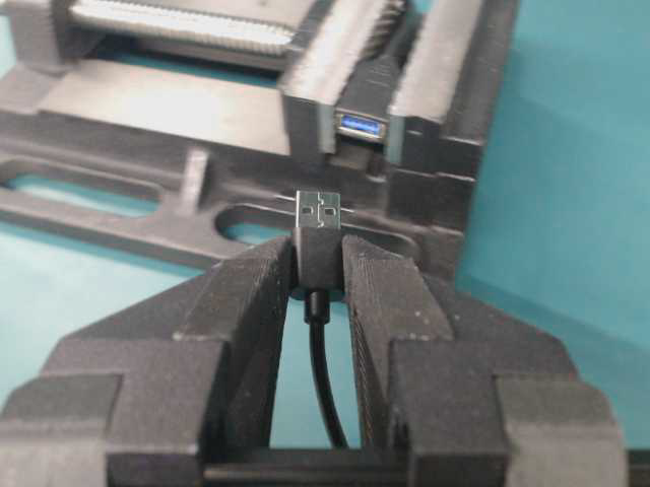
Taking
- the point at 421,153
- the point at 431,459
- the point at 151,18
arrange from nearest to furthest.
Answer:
the point at 431,459 < the point at 421,153 < the point at 151,18

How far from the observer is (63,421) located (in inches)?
2.75

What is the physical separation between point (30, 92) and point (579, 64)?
0.795 ft

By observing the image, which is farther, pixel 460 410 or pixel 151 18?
pixel 151 18

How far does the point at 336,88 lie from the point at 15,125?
128 millimetres

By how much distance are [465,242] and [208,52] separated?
146mm

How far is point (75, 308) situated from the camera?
0.201m

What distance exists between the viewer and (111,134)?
0.826ft

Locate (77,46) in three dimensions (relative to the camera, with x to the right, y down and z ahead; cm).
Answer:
(-10.2, -8.6, 27.6)

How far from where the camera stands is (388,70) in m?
0.221

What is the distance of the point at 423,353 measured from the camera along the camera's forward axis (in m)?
0.085

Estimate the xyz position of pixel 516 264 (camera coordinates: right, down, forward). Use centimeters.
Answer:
(6.6, 0.4, 22.1)

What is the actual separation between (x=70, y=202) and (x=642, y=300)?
0.206 metres

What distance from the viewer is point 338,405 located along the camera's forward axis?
18.6 centimetres

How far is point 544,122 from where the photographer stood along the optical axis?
0.277 m

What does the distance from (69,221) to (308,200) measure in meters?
0.100

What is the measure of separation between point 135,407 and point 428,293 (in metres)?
0.051

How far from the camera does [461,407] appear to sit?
2.91 inches

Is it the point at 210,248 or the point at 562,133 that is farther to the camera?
the point at 562,133

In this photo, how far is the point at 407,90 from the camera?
0.211 m

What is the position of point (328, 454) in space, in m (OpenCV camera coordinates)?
(0.001, 0.023, 0.076)

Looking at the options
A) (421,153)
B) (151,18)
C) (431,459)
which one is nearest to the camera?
(431,459)
